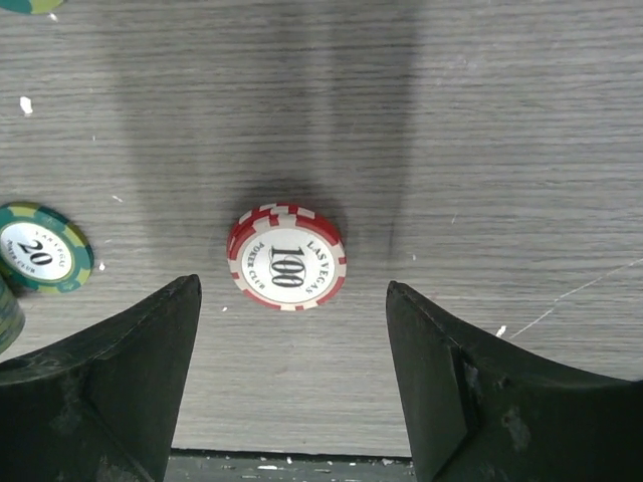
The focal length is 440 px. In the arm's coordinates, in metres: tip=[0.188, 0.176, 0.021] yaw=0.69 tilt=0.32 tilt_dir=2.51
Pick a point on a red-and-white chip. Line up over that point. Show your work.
Red-and-white chip: at (285, 246)
Spot straight below the gripper: (291, 284)
Gap right in the image ≈ -0.001 m
Gap up in the image ≈ 0.015 m
Image right, in the arm's axes = (cos(yaw), sin(yaw)) = (cos(0.69), sin(0.69)) = (0.771, 0.637)
Image up, in the arm's axes = (-sin(yaw), cos(yaw)) = (-0.637, 0.771)
Move = gap right × image right + gap up × image up = -0.001 × (0.771, 0.637) + 0.015 × (-0.637, 0.771) = (-0.010, 0.011) m
Goal = tip + move = (0.188, 0.176) + (-0.010, 0.011) = (0.178, 0.187) m
Distance to move = √((-0.010)² + 0.011²) = 0.015 m
Already lined up (within 0.02 m)? 0.015 < 0.02, so yes
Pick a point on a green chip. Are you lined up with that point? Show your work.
Green chip: at (37, 246)
Spot straight below the gripper: (291, 284)
Gap right in the image ≈ -0.094 m
Gap up in the image ≈ 0.007 m
Image right, in the arm's axes = (cos(yaw), sin(yaw)) = (cos(0.69), sin(0.69)) = (0.771, 0.637)
Image up, in the arm's axes = (-sin(yaw), cos(yaw)) = (-0.637, 0.771)
Move = gap right × image right + gap up × image up = -0.094 × (0.771, 0.637) + 0.007 × (-0.637, 0.771) = (-0.077, -0.054) m
Goal = tip + move = (0.188, 0.176) + (-0.077, -0.054) = (0.111, 0.122) m
Distance to move = √((-0.077)² + (-0.054)²) = 0.094 m
Lined up (within 0.02 m)? 0.094 ≥ 0.02, so no
